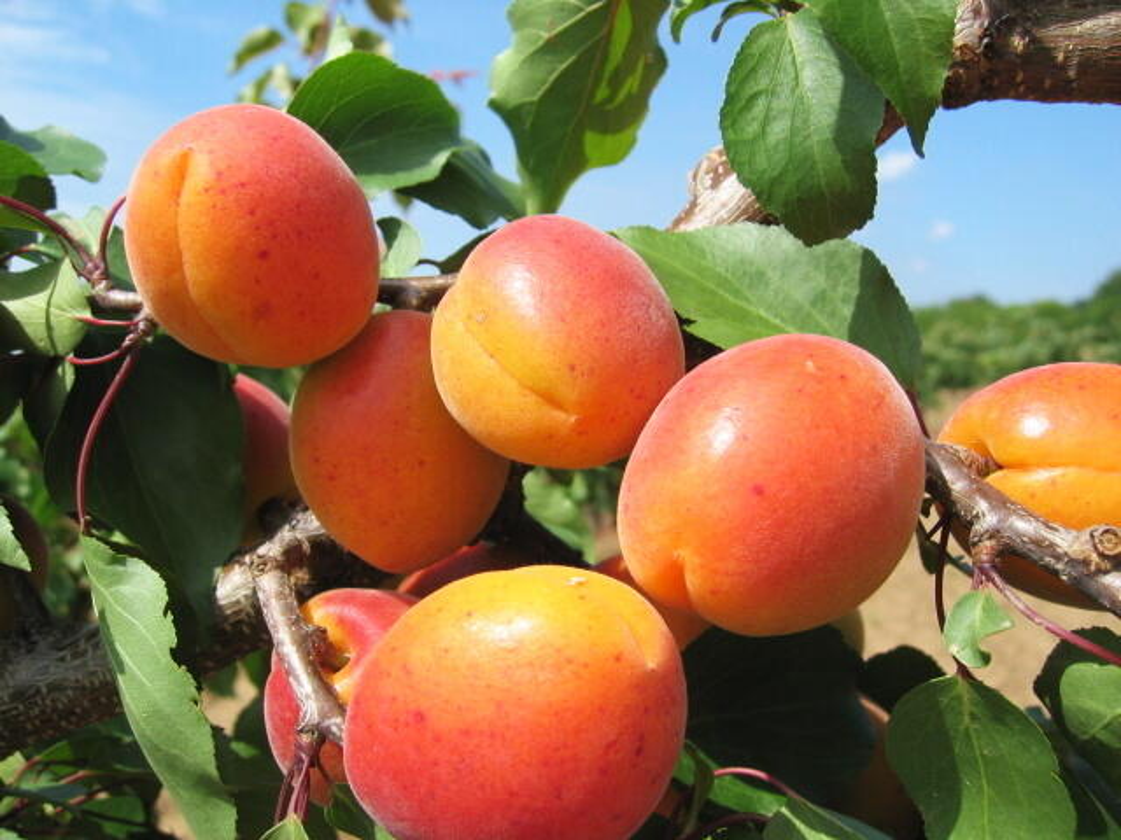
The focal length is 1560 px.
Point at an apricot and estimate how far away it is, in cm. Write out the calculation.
Position in the image: (773, 485)
Edge pixels: (650, 594), (895, 384)
Size in pixels = sqrt((895 - 650)^2 + (594 - 384)^2) = 323 px
True size: about 4.7 cm
Depth = focal length * true size / size in pixels = 1560 * 4.7 / 323 = 22.7 cm
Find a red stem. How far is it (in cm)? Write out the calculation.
Position in the image: (95, 433)
Edge pixels: (79, 527), (132, 347)
Size in pixels = sqrt((132 - 79)^2 + (527 - 347)^2) = 188 px
True size: about 3.3 cm
Depth = focal length * true size / size in pixels = 1560 * 3.3 / 188 = 27.4 cm
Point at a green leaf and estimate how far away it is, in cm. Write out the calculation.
Position in the image: (780, 291)
Edge pixels: (615, 235), (916, 329)
Size in pixels = sqrt((916 - 615)^2 + (329 - 235)^2) = 315 px
True size: about 5.6 cm
Depth = focal length * true size / size in pixels = 1560 * 5.6 / 315 = 27.7 cm
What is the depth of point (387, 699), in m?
0.222
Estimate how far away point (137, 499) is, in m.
0.305
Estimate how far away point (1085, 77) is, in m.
0.273
